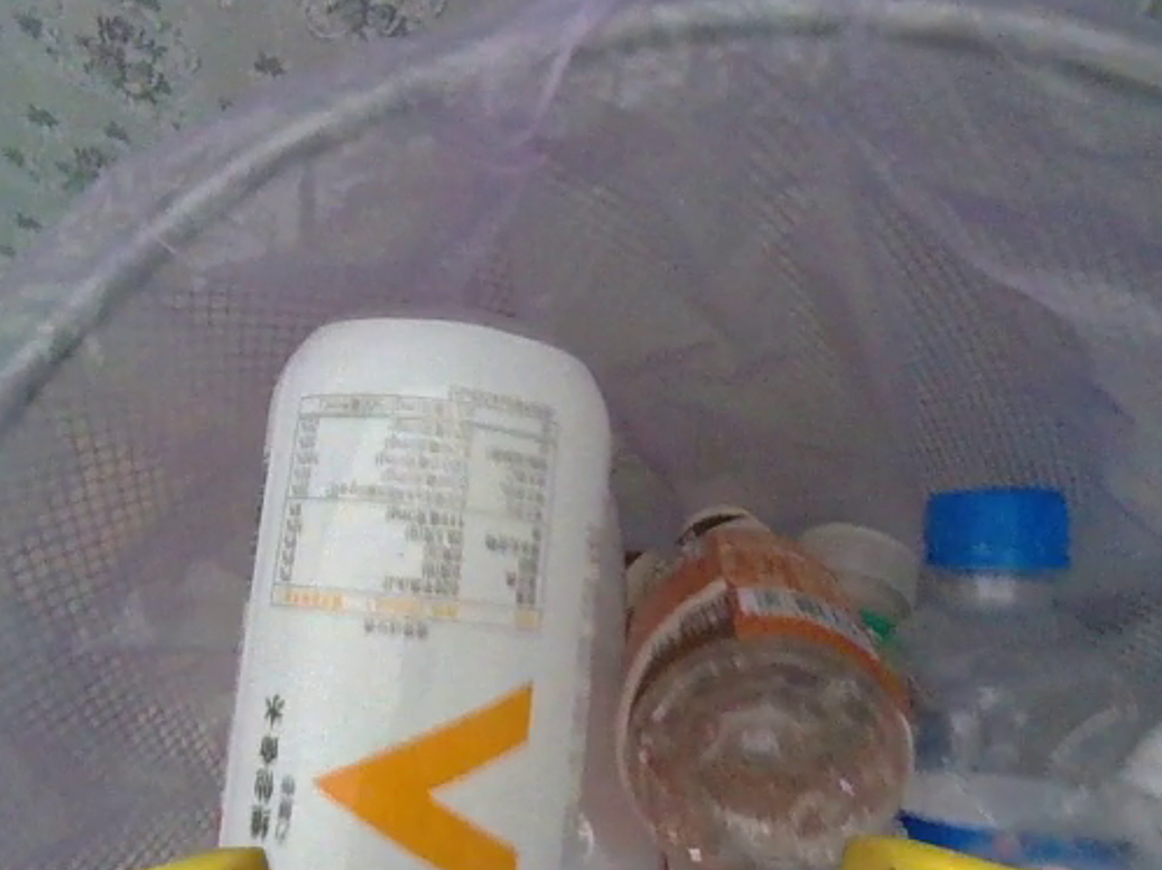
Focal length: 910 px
Wiping the photo from its left edge toward its right edge, which gets reached sooner, the orange-labelled bottle at <766, 707> or the blue-capped bottle at <988, 614>?
The orange-labelled bottle
Which horizontal direction in the image must a gripper holding the orange-labelled bottle at <766, 707> go to deliver it to the blue-capped bottle at <988, 614>, right or left?
Right
